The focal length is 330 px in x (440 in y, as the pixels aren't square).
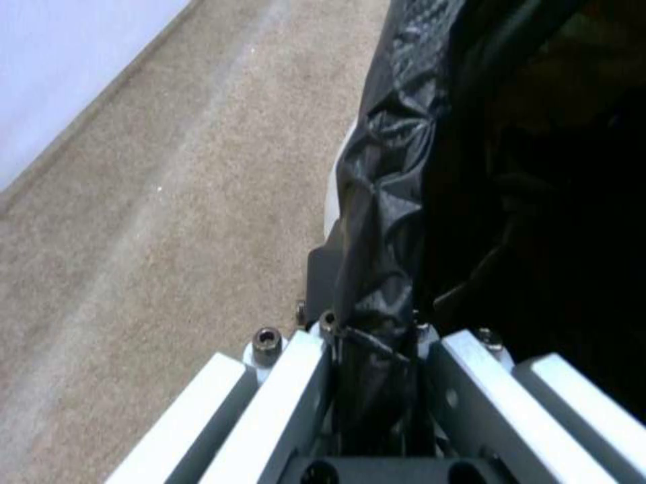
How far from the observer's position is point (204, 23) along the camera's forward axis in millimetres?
678

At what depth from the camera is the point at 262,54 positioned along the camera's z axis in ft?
2.042

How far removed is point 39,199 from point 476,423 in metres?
0.520

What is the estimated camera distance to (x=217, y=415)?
0.231 ft

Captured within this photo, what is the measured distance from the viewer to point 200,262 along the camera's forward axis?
0.374 meters

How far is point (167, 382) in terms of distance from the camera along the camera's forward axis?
0.304 m

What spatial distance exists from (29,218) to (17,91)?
115 mm

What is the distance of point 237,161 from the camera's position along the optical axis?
0.463m

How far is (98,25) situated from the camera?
483mm

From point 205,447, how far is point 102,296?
0.349 m

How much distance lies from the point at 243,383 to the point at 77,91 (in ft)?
1.771

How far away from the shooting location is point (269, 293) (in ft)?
1.175

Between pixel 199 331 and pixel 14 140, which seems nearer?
pixel 199 331

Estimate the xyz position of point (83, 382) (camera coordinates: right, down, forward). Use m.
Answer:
(-0.221, 0.096, 0.300)

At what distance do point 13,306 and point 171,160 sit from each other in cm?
21.2

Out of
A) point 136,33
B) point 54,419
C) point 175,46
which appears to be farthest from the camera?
point 175,46

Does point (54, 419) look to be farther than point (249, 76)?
No

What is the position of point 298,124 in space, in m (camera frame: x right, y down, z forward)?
(-0.038, -0.140, 0.514)

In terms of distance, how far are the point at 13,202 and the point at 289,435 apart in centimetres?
50.8

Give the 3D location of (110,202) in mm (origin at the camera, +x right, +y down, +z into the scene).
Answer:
(-269, -39, 412)

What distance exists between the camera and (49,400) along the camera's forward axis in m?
0.290

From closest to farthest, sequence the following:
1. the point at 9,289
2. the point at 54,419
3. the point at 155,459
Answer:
the point at 155,459, the point at 54,419, the point at 9,289

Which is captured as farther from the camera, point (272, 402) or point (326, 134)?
point (326, 134)
